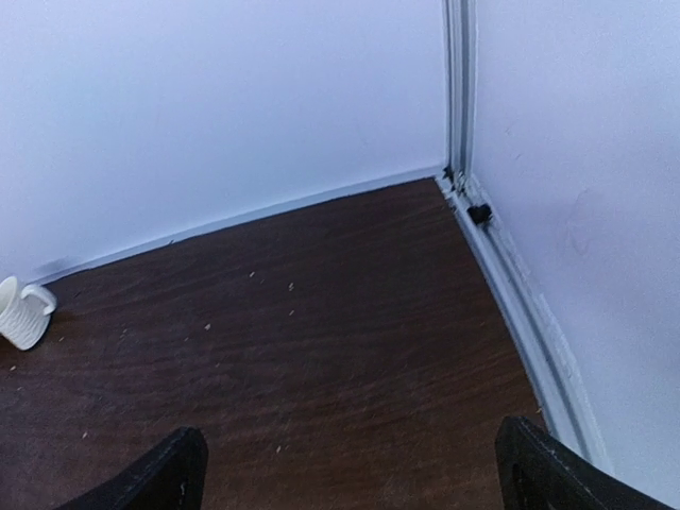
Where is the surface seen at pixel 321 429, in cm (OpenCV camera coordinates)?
(-2.2, 16.6, 31.0)

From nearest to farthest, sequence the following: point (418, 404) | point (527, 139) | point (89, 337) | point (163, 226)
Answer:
point (418, 404)
point (527, 139)
point (89, 337)
point (163, 226)

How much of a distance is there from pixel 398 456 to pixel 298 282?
0.747ft

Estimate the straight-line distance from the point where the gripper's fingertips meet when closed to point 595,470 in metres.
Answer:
0.065

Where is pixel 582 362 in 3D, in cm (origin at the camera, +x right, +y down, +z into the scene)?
(24.2, 11.2, 30.1)

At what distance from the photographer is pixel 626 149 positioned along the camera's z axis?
0.627ft

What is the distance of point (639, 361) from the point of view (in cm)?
21.1

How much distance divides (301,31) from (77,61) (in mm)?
280

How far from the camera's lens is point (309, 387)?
13.35 inches

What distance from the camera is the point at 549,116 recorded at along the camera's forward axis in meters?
0.277

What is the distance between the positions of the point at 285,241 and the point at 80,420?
1.218ft

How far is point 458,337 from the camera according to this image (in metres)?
0.344

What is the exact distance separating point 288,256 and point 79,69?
0.368 m

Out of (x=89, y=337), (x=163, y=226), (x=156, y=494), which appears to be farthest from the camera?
(x=163, y=226)

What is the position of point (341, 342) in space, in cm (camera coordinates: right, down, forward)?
(-0.4, 9.3, 36.5)

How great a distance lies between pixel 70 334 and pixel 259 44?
49.4 cm

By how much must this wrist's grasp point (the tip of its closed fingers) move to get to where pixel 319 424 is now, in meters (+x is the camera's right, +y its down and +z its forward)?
(-0.026, 0.107, 0.221)

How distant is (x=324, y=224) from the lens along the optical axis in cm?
47.7

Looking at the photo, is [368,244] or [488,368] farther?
[368,244]

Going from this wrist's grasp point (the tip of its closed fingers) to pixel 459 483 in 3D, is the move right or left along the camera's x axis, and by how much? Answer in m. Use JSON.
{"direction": "right", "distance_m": 0.097}

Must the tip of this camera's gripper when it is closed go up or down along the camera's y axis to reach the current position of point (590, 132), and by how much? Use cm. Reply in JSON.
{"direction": "up", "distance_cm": 14.9}

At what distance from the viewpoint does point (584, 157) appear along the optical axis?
24.4 cm

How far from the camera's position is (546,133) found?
29.1 centimetres

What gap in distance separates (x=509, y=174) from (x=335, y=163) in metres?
0.237

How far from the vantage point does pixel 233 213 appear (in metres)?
0.527

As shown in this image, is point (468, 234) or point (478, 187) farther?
point (478, 187)
